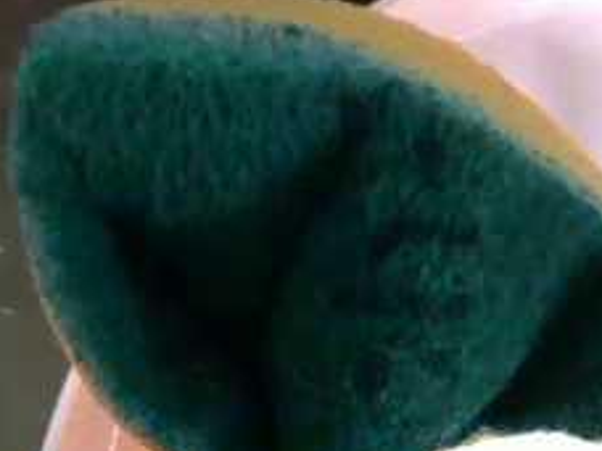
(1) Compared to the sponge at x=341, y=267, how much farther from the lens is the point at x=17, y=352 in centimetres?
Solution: Something like 7.4 cm.
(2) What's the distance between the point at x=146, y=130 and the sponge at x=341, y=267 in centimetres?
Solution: About 2.0 cm.
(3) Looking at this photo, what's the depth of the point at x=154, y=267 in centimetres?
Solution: It's roughly 7.7 cm from the lens.
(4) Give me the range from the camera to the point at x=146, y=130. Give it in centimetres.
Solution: Estimated at 7.1 cm.
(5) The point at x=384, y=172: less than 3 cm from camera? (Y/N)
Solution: N.
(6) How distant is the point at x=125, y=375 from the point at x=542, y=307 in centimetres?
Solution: My estimate is 3.7 cm.
